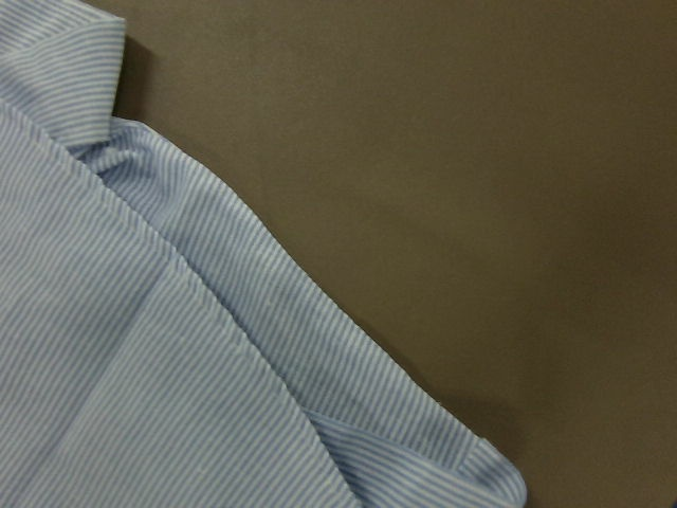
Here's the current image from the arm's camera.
In this picture, how far from the camera is point x=422, y=101? Round it.
17 centimetres
How far from point x=513, y=128 is point x=657, y=107? Round it.
5 centimetres
Say how far point x=401, y=389 is from point x=209, y=173. Round it.
10 centimetres
Estimate depth: point x=59, y=293. Round it.
18 centimetres
Compute the depth of point x=513, y=128 in camera coordinates. Round it.
17 centimetres
